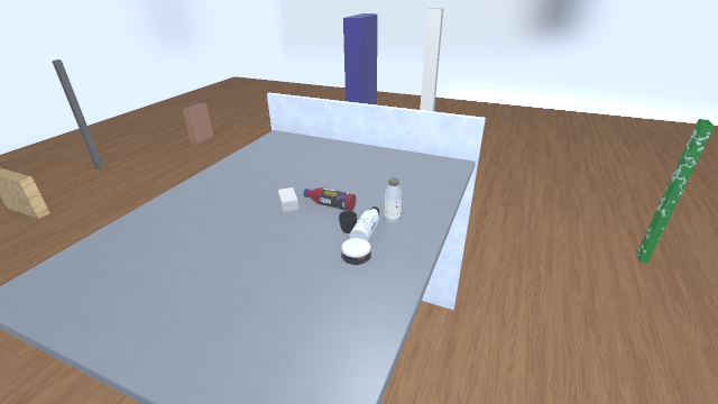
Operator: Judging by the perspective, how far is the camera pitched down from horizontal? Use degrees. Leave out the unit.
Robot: 31
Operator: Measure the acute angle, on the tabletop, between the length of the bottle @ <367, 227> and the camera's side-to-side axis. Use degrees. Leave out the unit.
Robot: 70
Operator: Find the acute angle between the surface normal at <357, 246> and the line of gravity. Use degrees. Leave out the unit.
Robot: 0
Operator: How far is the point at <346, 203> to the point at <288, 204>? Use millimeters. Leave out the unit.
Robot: 192
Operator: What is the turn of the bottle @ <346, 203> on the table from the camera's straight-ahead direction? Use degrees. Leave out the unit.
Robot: 66
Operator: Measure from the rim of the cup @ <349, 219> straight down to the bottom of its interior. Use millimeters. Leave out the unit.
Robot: 46
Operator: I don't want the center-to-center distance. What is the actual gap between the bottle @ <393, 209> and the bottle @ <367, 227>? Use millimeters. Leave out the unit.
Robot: 15
